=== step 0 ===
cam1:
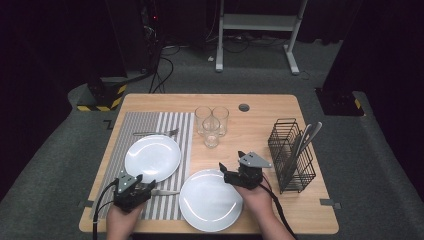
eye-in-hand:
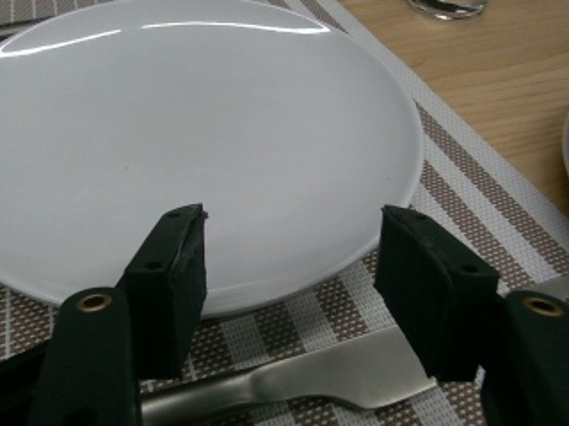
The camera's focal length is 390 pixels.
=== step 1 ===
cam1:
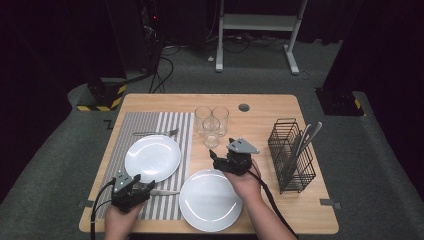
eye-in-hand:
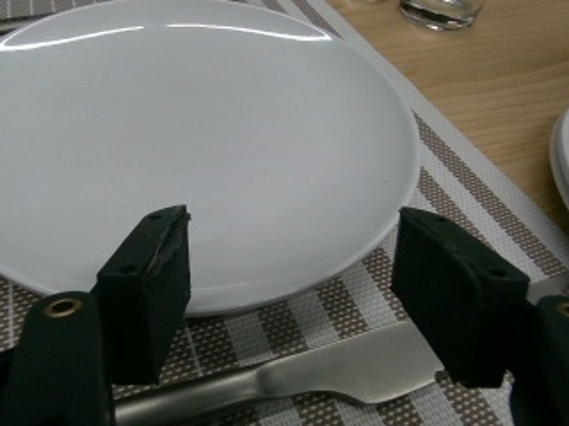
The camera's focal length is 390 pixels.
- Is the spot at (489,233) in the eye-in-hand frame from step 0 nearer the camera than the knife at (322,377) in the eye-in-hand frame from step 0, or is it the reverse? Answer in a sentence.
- For the spot at (489,233) in the eye-in-hand frame from step 0 versus the knife at (322,377) in the eye-in-hand frame from step 0, closer to the camera is the knife at (322,377) in the eye-in-hand frame from step 0.
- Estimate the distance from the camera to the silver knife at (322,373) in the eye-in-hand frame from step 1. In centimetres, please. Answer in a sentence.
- The distance between the lens and the silver knife at (322,373) in the eye-in-hand frame from step 1 is 13.0 centimeters.
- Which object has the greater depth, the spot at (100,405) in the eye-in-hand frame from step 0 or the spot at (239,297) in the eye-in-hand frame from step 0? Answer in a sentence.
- As for the spot at (100,405) in the eye-in-hand frame from step 0 and the spot at (239,297) in the eye-in-hand frame from step 0, the farther away is the spot at (239,297) in the eye-in-hand frame from step 0.
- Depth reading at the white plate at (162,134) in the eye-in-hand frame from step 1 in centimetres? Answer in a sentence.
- From the lens, the white plate at (162,134) in the eye-in-hand frame from step 1 is about 21.3 centimeters away.
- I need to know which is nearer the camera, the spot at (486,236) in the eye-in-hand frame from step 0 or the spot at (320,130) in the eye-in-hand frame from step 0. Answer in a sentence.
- Of the spot at (486,236) in the eye-in-hand frame from step 0 and the spot at (320,130) in the eye-in-hand frame from step 0, nearest the camera position is the spot at (486,236) in the eye-in-hand frame from step 0.
